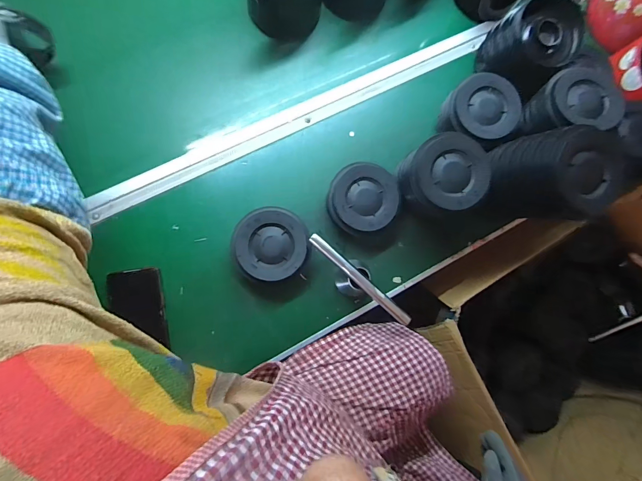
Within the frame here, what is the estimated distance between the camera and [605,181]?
0.45 m

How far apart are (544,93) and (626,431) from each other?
0.97 meters

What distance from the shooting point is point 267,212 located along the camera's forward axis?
20.60 inches

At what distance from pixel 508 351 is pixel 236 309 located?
0.75m

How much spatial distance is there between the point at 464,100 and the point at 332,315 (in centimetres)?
42.0

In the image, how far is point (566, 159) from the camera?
437 mm

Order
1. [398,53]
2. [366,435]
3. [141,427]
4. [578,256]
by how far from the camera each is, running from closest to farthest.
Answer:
[141,427], [366,435], [398,53], [578,256]

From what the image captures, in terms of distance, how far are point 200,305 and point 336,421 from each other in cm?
29.2

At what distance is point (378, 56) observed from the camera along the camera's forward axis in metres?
0.65

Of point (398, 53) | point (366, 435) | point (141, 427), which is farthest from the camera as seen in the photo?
point (398, 53)

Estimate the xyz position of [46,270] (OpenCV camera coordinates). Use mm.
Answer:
(-186, 21, 229)

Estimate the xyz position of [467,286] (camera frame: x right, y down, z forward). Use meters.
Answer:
(0.281, 0.089, 0.648)

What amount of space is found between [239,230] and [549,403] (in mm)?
942

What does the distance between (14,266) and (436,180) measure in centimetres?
47.5

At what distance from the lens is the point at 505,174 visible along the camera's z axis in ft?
1.65

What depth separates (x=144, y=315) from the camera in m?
0.51

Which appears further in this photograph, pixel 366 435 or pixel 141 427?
pixel 366 435

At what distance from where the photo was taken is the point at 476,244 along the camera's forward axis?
2.039ft

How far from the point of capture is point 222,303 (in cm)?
55.3

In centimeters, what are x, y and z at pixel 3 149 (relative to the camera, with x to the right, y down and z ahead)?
(-25.4, -7.3, 26.9)

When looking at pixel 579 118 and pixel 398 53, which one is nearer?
pixel 579 118

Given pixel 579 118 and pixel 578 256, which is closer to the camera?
pixel 579 118

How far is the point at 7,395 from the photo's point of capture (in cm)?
15.8
